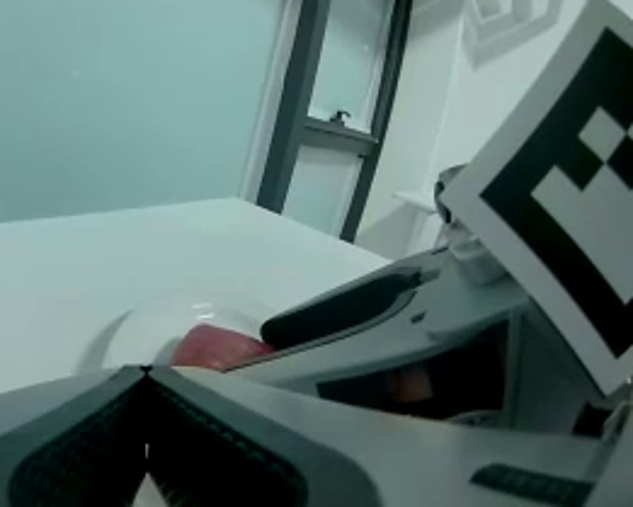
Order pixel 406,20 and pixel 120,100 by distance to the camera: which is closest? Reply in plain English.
The closer one is pixel 120,100.
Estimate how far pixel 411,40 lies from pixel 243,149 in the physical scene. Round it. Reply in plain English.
Looks like 122 centimeters.
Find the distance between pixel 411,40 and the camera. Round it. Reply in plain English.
I'd estimate 178 centimeters.
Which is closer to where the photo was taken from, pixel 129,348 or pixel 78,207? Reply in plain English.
It's pixel 129,348.
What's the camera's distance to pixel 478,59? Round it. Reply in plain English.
Looks like 255 centimeters.
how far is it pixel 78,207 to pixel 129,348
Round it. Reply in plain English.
Just about 66 centimeters.
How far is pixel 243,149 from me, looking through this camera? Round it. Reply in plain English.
Approximately 113 centimeters.
